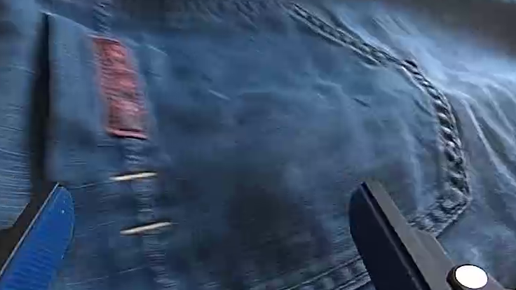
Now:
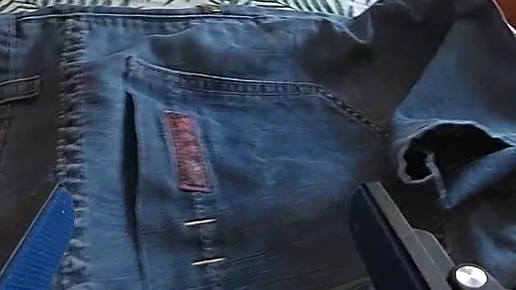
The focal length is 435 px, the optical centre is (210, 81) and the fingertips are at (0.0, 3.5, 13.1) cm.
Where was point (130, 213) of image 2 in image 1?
[38, 172]
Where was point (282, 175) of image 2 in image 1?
[245, 111]
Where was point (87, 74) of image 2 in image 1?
out of view
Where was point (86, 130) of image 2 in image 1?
out of view
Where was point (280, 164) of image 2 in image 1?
[242, 99]
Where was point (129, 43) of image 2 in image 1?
out of view
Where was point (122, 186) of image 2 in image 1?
[29, 137]
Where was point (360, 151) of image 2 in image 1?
[345, 76]
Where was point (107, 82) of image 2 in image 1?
[18, 7]
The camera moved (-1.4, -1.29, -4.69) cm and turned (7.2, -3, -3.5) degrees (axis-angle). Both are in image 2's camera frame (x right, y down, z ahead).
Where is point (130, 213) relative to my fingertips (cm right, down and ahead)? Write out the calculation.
In image 1: (38, 172)
Lens distortion: too large to triangulate
Depth: about 15.8 cm
Right of the camera: about -3.0 cm
Down from the camera: about 5.0 cm
Offset = (right, down, depth) - fingertips = (-3.0, 5.0, 15.8) - (0.0, 3.5, 13.1) = (-3.0, 1.5, 2.7) cm
Between the fingers? no
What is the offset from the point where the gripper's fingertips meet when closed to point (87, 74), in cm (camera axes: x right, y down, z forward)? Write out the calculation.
In image 1: out of view, so can't triangulate
Depth: about 20.5 cm
Right of the camera = (x - centre x) * depth / focal length = (87 - 210) * 20.5 / 435 = -5.8 cm
Down from the camera = (y - centre y) * depth / focal length = (74 - 81) * 20.5 / 435 = -0.3 cm
Offset = (right, down, depth) - fingertips = (-5.8, -0.3, 20.5) - (0.0, 3.5, 13.1) = (-5.8, -3.8, 7.4) cm
Between the fingers? no
